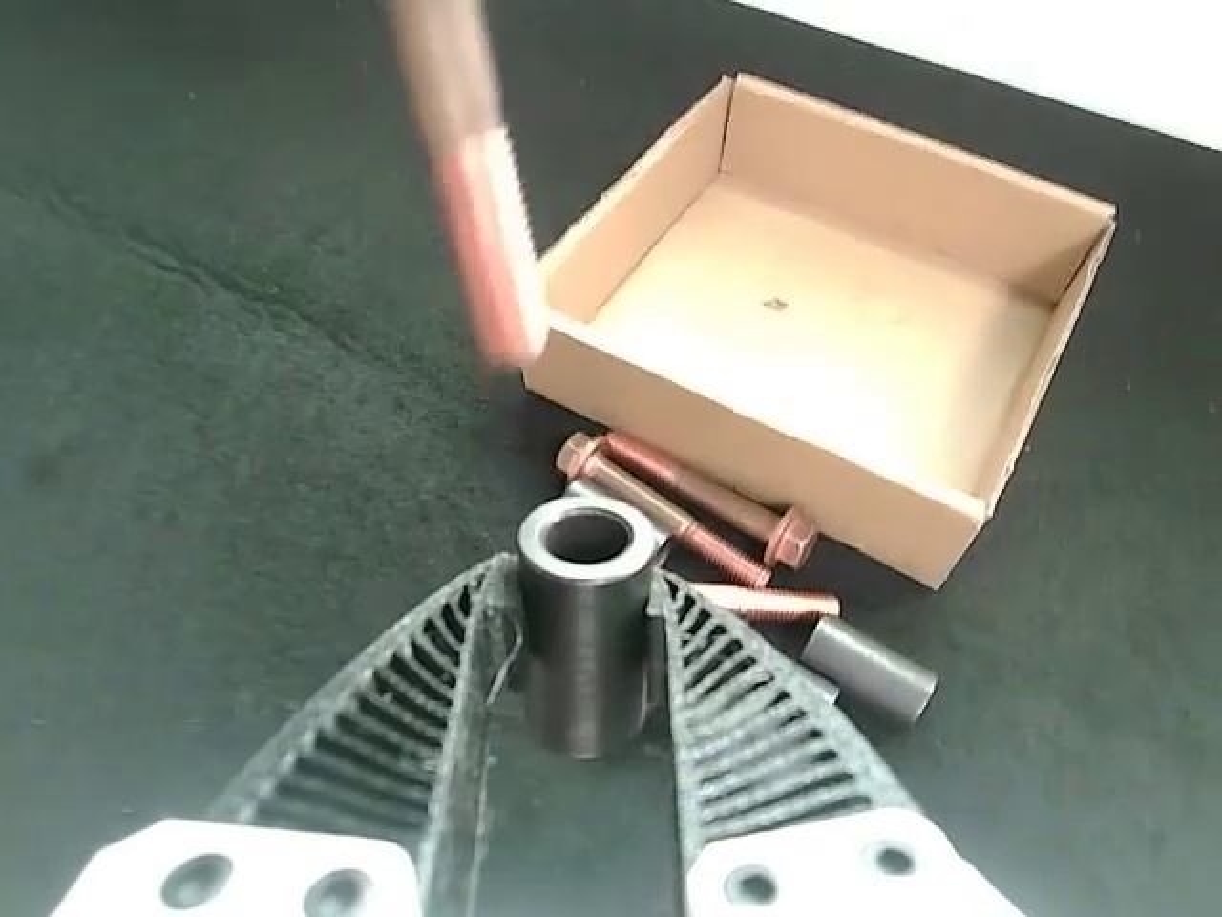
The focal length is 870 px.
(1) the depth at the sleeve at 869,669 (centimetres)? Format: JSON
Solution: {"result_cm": 22.6}
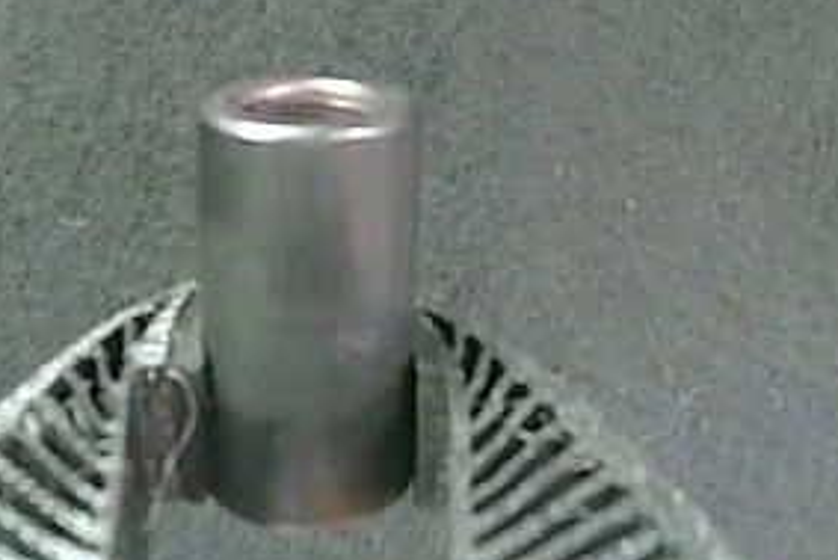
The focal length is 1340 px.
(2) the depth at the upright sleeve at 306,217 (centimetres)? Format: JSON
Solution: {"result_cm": 11.5}
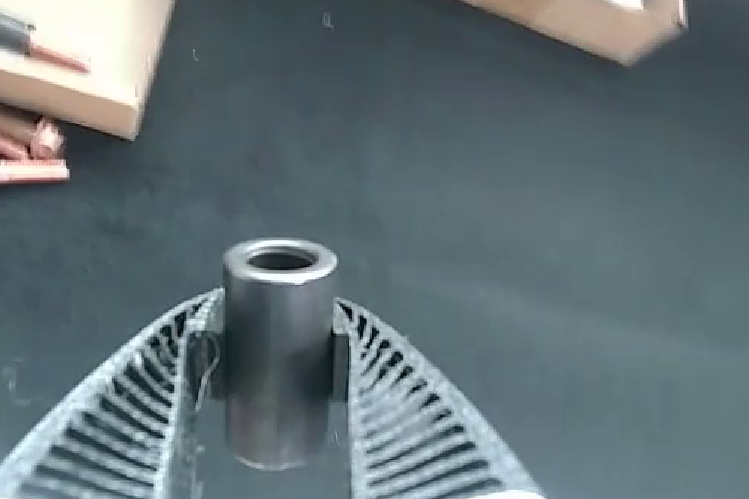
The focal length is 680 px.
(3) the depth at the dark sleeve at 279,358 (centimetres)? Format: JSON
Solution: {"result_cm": 11.7}
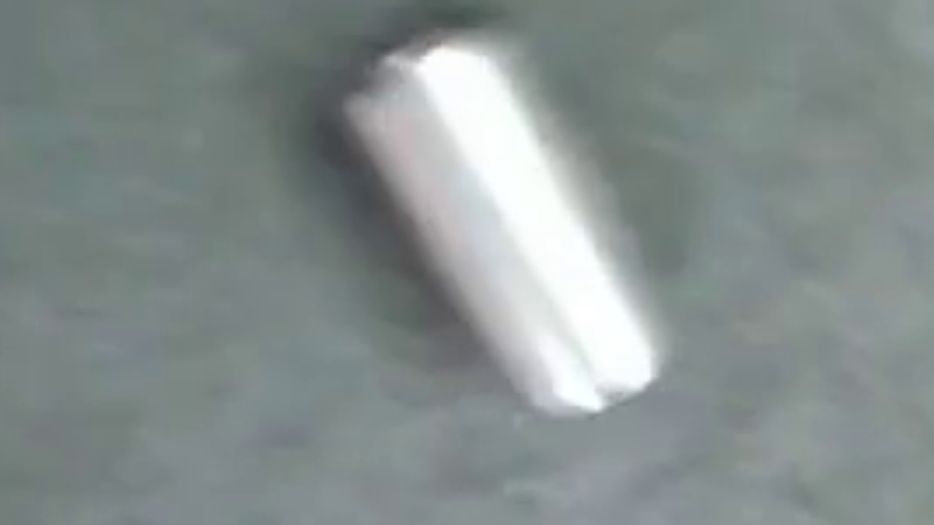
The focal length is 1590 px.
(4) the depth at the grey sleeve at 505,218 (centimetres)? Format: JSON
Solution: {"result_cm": 17.7}
